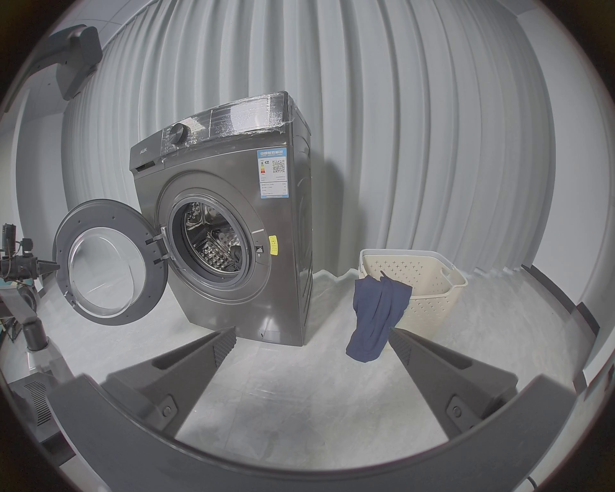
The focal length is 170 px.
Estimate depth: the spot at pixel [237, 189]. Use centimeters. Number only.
37.2
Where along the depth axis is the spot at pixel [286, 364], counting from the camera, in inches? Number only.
22.2
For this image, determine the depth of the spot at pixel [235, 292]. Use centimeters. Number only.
53.0
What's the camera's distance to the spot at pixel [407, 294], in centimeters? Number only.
42.0
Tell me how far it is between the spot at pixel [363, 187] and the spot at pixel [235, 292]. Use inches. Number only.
32.6
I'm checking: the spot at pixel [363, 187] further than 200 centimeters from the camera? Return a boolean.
False
